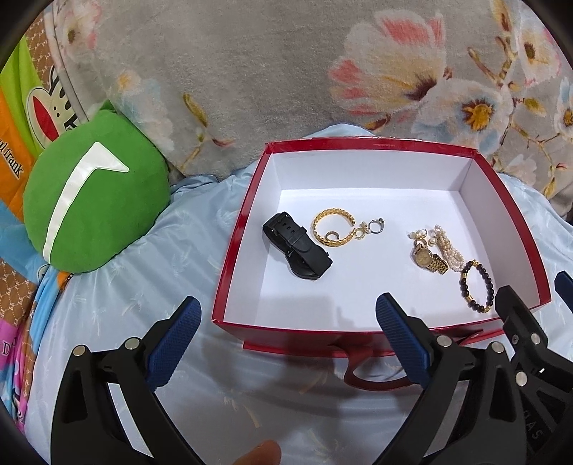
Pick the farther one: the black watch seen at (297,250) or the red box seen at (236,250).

The black watch.

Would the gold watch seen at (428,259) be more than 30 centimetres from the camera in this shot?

No.

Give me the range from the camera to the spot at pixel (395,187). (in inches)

12.3 inches.

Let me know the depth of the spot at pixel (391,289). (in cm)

Roughly 22.3 centimetres.

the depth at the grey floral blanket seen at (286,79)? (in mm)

I'd say 258 millimetres.

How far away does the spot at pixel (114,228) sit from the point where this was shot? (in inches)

The depth is 12.1 inches.

